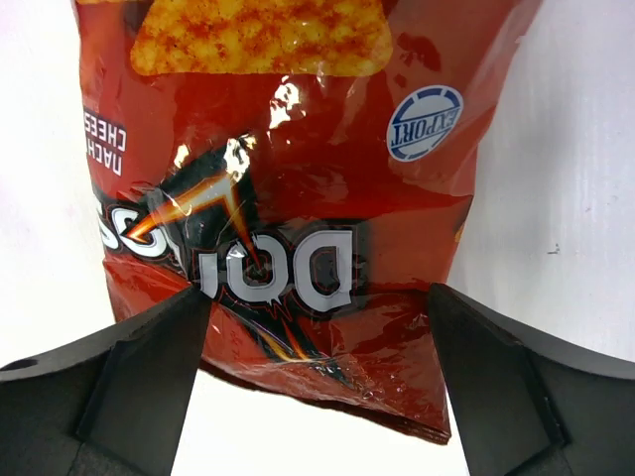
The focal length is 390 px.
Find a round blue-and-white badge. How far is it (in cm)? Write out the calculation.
Pixel: (427, 116)
Edge pixels: (389, 153), (453, 89)
Size in the image = sqrt((453 - 389)^2 + (153 - 89)^2) = 91 px
Physical size: about 2.2 cm
Distance = focal length * physical size / size in the image = 390 * 2.2 / 91 = 9.4 cm
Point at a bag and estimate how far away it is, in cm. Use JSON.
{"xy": [281, 146], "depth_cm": 10.4}
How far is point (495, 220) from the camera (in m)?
0.16
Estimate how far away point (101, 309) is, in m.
0.22
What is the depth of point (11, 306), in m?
0.24
